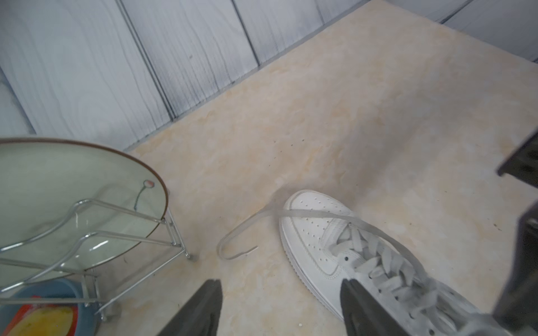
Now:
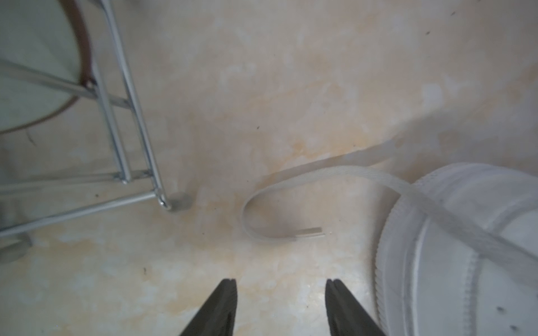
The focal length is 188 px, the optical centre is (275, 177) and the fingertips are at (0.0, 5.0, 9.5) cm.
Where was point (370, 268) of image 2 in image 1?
[284, 255]
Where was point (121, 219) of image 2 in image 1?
[165, 281]
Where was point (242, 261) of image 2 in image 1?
[226, 278]
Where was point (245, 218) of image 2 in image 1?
[222, 255]
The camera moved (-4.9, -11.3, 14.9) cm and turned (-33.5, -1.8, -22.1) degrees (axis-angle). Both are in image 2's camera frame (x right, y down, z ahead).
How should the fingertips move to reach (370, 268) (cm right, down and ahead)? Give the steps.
In image 1: (284, 255)
Lens distortion: small
Without the rotation = (284, 255) rotated by (33.5, 1.8, 22.1) degrees = (282, 142)
Parallax in y = 142 - 268 = -126 px
Pixels from centre = 142 - 177 = -35 px
Depth = (focal length · move down - pixels from centre · move ahead) / parallax = (188 · (-11.3) - (-35) · 14.9) / (-126) = (-2124.4 - (-521.5)) / (-126) = -1602.9 / (-126) = 12.7 cm
Right of the camera ≈ 6.4 cm
Down from the camera ≈ 5.7 cm
From the fingertips = (right, down, depth) - fingertips = (6.4, 5.7, 12.7) - (0.0, 5.0, 9.5) = (6.4, 0.7, 3.2) cm
If I closed now, would that point be between the fingertips? no
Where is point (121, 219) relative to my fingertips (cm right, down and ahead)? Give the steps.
In image 1: (165, 281)
Lens distortion: small, but non-square pixels can throw off triangulation
Depth ≈ 12.1 cm
Right of the camera ≈ -9.9 cm
Down from the camera ≈ 2.5 cm
From the fingertips = (right, down, depth) - fingertips = (-9.9, 2.5, 12.1) - (0.0, 5.0, 9.5) = (-9.9, -2.5, 2.6) cm
If I closed now, would that point be between the fingertips? no
